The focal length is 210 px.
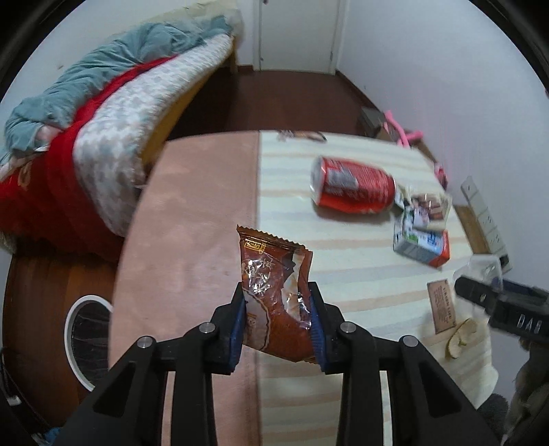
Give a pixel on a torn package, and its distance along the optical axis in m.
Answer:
(425, 206), 0.239 m

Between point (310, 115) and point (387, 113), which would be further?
point (310, 115)

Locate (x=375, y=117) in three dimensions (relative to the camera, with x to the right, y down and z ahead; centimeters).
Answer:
(68.0, -78.8, 116.7)

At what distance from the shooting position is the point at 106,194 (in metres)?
0.389

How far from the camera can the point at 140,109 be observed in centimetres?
37.7

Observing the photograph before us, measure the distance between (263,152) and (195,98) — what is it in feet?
5.245

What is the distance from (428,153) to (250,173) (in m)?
1.055

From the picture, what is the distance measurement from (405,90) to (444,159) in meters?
0.572

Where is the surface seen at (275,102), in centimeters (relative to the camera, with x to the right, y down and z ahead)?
(-0.4, -98.9, 137.9)

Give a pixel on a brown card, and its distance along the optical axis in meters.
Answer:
[443,305], 0.220 meters

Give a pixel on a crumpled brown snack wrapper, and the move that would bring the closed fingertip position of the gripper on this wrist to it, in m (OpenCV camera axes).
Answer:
(271, 274), offset (-0.002, -0.013, -0.024)

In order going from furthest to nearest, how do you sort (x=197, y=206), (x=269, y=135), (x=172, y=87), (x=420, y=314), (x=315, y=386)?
(x=172, y=87), (x=269, y=135), (x=197, y=206), (x=420, y=314), (x=315, y=386)

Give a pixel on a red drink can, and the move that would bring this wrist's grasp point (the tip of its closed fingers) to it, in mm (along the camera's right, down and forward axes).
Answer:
[353, 187], offset (97, -91, 117)

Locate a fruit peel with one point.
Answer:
[460, 338]

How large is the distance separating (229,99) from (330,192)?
1585 mm

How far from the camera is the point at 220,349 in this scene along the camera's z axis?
6.5 centimetres

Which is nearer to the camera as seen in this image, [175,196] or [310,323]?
[310,323]

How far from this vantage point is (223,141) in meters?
0.368

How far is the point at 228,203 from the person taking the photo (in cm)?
29.3

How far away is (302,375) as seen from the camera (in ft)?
0.605

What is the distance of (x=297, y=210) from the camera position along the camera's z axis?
293 millimetres

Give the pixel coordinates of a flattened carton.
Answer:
[424,245]

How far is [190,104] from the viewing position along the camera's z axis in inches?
53.45
